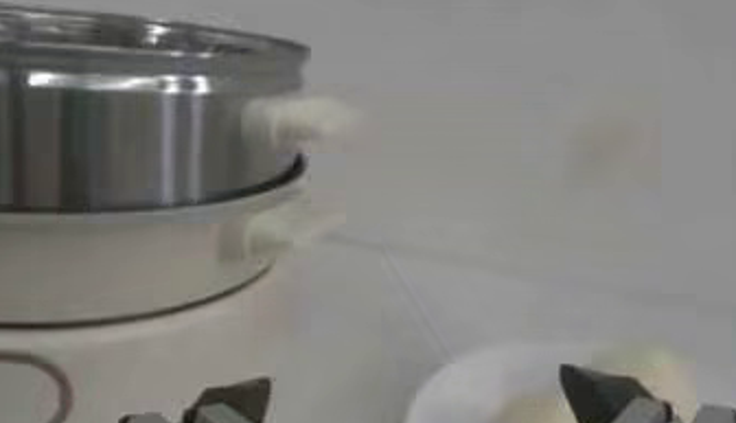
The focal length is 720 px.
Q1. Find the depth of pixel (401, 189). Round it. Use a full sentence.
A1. Pixel (401, 189) lies at roughly 75 centimeters from the camera.

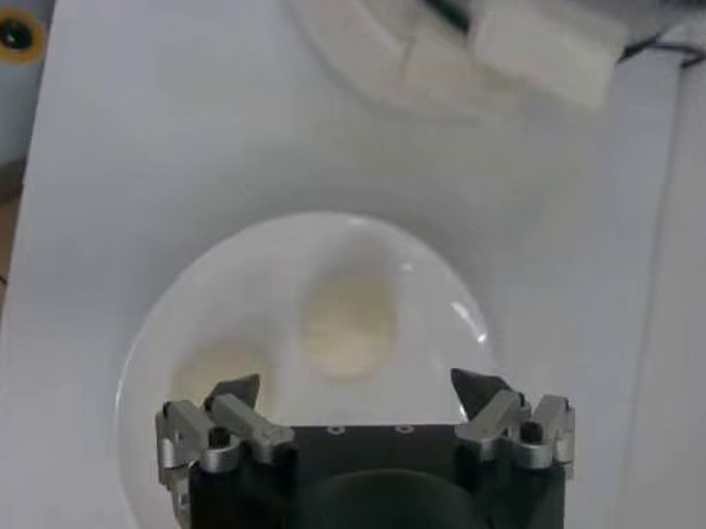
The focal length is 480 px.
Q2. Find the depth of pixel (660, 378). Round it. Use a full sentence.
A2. Pixel (660, 378) lies at roughly 50 centimeters from the camera.

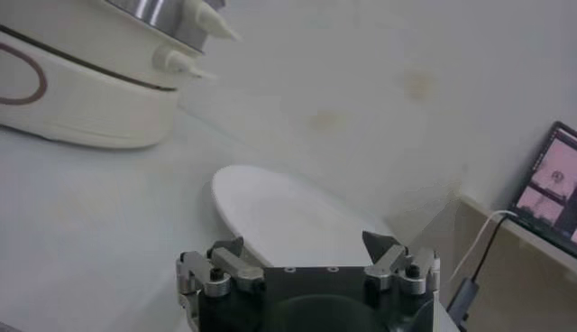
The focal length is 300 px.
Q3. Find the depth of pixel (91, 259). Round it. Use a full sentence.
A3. Pixel (91, 259) lies at roughly 20 centimeters from the camera.

